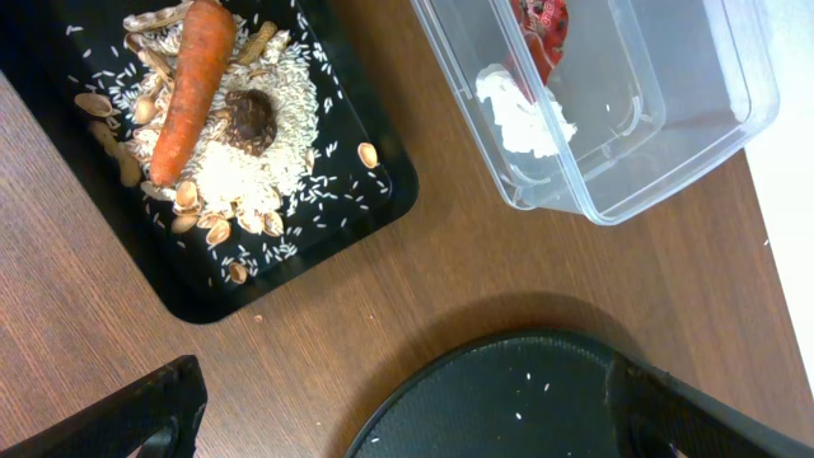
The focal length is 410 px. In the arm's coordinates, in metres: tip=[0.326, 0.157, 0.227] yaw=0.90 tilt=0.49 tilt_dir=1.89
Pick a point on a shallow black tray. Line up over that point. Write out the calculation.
Shallow black tray: pixel (41, 57)
Where the gripper would land: (323, 259)
Gap right in the image ≈ -0.176 m
Gap up in the image ≈ 0.131 m
Image right, in the arm's axes = (cos(yaw), sin(yaw)) = (cos(0.90), sin(0.90)) = (0.622, 0.783)
Image up, in the arm's axes = (-sin(yaw), cos(yaw)) = (-0.783, 0.622)
Move = gap right × image right + gap up × image up = -0.176 × (0.622, 0.783) + 0.131 × (-0.783, 0.622) = (-0.212, -0.056) m
Goal = tip + move = (0.326, 0.157) + (-0.212, -0.056) = (0.114, 0.101) m
Length of the move = √((-0.212)² + (-0.056)²) = 0.219 m
Lined up already (within 0.02 m)? 0.219 ≥ 0.02, so no
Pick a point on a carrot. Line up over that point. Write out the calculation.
Carrot: pixel (207, 37)
Where the gripper would land: (323, 259)
Gap right in the image ≈ -0.074 m
Gap up in the image ≈ 0.145 m
Image right, in the arm's axes = (cos(yaw), sin(yaw)) = (cos(0.90), sin(0.90)) = (0.622, 0.783)
Image up, in the arm's axes = (-sin(yaw), cos(yaw)) = (-0.783, 0.622)
Move = gap right × image right + gap up × image up = -0.074 × (0.622, 0.783) + 0.145 × (-0.783, 0.622) = (-0.160, 0.032) m
Goal = tip + move = (0.326, 0.157) + (-0.160, 0.032) = (0.166, 0.189) m
Length of the move = √((-0.160)² + 0.032²) = 0.163 m
Lined up already (within 0.02 m)? 0.163 ≥ 0.02, so no
